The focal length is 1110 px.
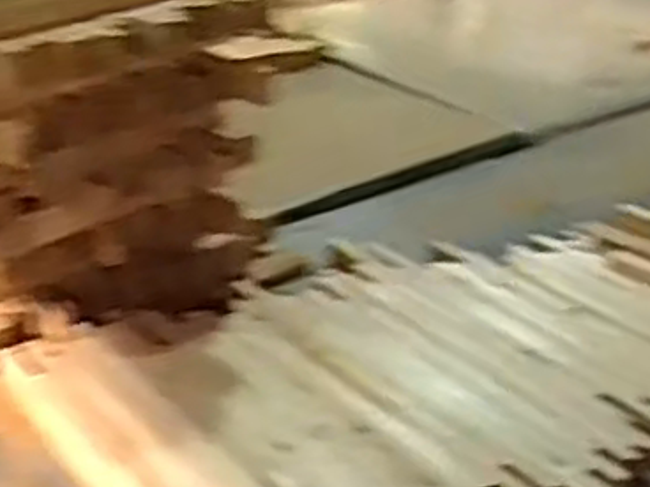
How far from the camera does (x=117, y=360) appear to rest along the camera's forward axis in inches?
55.50

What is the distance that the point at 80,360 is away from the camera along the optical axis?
1412mm

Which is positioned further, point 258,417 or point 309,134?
point 309,134

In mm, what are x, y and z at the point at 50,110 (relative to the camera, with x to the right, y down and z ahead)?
(-331, -162, 1318)

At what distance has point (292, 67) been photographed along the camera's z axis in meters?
2.319

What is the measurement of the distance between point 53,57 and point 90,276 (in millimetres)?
361

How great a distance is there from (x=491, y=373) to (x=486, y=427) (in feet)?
0.435

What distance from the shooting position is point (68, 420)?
4.254ft

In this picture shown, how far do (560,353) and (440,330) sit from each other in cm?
15.8

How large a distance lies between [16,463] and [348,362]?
0.431m

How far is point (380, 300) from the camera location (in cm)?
157.4

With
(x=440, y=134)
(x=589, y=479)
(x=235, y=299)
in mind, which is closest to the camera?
(x=589, y=479)

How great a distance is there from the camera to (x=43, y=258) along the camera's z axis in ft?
4.700

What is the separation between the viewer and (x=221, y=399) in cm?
132.7

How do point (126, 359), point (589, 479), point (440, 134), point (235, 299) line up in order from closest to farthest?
point (589, 479) < point (126, 359) < point (235, 299) < point (440, 134)

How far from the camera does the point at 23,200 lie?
4.424 ft

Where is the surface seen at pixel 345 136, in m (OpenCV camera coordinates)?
(0.041, -0.220, 2.308)

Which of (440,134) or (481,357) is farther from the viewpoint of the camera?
(440,134)

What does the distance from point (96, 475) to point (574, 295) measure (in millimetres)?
758

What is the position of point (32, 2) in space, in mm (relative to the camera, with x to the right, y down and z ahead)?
(-344, -285, 1288)

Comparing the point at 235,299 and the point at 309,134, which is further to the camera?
the point at 309,134

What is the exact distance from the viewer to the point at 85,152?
4.460 ft

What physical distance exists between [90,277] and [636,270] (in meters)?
0.804
